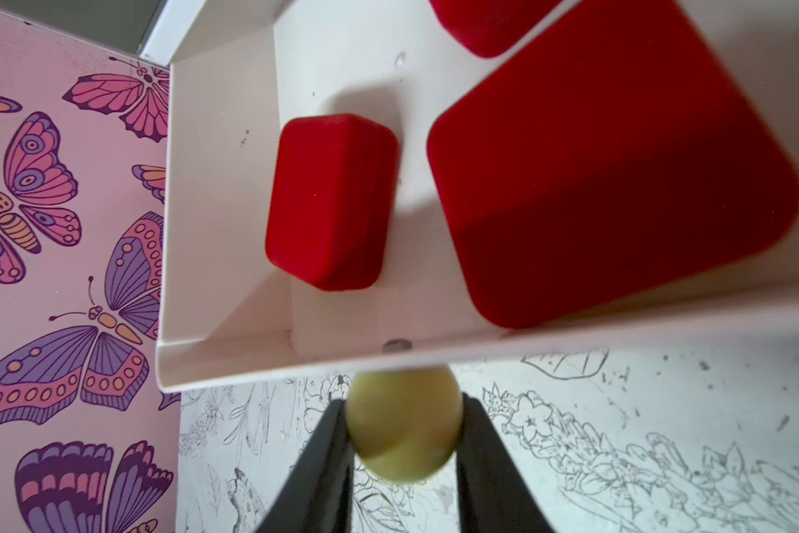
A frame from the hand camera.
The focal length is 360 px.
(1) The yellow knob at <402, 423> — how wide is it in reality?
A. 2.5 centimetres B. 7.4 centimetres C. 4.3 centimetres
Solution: A
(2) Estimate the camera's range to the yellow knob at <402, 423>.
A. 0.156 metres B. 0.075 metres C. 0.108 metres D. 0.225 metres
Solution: B
